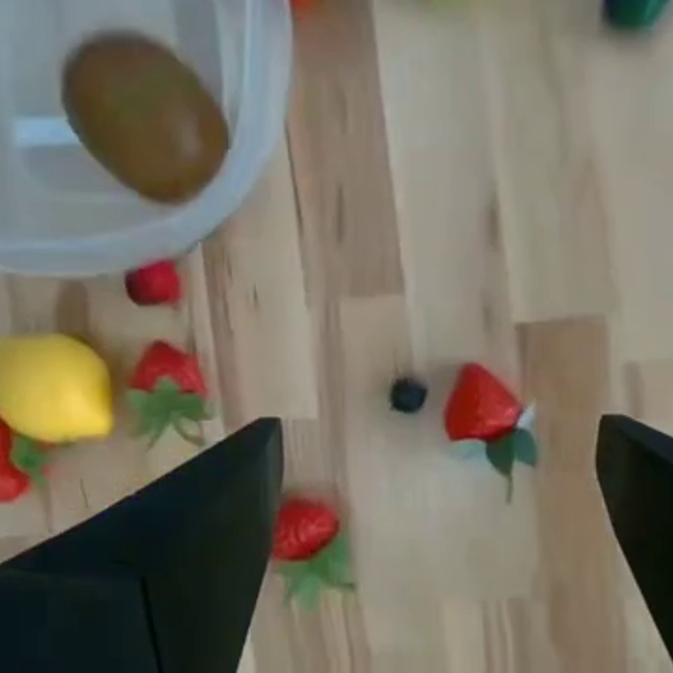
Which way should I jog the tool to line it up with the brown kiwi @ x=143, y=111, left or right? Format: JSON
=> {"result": "left"}
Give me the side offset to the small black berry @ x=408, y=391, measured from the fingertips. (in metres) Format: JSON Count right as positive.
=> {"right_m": -0.002}
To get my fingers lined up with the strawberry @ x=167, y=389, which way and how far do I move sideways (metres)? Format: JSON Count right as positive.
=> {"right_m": -0.100}
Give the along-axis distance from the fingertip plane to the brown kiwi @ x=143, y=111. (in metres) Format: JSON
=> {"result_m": 0.146}
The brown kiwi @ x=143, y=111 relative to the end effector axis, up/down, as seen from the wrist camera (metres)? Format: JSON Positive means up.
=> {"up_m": 0.056}
